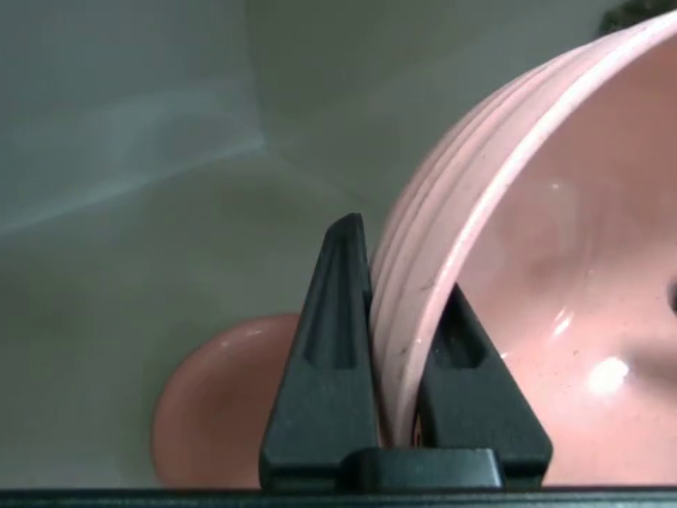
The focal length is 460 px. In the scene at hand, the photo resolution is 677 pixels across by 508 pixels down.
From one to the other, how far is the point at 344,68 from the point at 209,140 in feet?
0.836

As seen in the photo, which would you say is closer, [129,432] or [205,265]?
[129,432]

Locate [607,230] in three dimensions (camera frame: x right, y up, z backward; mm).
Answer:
(96, 8, -163)

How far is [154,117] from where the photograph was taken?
581 millimetres

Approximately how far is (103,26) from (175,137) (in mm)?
157

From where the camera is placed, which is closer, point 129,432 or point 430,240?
point 430,240

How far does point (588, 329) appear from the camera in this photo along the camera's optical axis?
17.1cm

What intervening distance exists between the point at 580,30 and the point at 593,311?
0.219 metres

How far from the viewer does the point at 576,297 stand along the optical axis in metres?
0.171

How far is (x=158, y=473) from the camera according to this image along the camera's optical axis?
28.7cm

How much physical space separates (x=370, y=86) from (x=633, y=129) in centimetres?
35.1

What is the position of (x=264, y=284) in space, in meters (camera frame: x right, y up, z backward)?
(-0.071, -0.029, -0.441)

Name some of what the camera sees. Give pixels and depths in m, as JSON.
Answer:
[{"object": "red plate", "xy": [212, 416], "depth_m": 0.315}, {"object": "pink bowl", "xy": [600, 242], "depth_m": 0.165}]

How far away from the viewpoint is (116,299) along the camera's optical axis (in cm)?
42.1

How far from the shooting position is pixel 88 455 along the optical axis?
12.30 inches

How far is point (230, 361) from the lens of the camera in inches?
13.72

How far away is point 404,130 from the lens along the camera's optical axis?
0.449m

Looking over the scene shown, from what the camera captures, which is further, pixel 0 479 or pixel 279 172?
pixel 279 172
